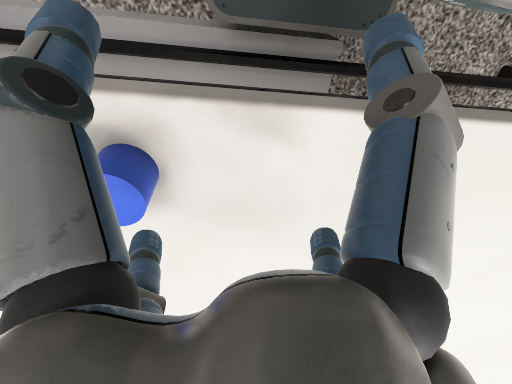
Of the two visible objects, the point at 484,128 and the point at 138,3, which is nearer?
the point at 484,128

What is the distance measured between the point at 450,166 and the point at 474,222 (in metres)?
0.374

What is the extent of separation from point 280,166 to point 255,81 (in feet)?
1.987

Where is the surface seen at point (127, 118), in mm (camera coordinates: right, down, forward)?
(-114, -65, 229)

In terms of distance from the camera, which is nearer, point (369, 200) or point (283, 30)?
point (369, 200)

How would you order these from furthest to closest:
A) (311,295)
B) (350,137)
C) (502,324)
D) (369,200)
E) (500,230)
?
(502,324), (500,230), (350,137), (369,200), (311,295)

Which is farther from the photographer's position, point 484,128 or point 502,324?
point 502,324

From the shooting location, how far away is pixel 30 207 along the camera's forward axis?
4.8 centimetres

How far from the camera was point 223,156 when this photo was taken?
0.258m

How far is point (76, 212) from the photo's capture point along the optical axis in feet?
0.169

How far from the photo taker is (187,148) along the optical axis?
0.822ft

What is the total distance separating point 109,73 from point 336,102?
0.757 metres

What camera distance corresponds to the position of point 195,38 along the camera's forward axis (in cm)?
70.9

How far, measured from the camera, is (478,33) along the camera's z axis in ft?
2.903

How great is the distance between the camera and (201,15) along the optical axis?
0.809 m

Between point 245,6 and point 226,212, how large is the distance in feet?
1.768

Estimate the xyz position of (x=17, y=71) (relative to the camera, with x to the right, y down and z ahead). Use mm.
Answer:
(-56, -28, 61)

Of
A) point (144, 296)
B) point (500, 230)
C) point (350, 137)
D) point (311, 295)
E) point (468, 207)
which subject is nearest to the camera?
point (311, 295)

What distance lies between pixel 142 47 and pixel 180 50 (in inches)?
3.82

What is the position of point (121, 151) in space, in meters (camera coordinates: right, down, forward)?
(-0.121, -0.037, 0.233)

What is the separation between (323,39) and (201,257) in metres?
0.693

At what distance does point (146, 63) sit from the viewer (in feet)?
2.431

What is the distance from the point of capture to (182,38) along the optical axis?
0.708m
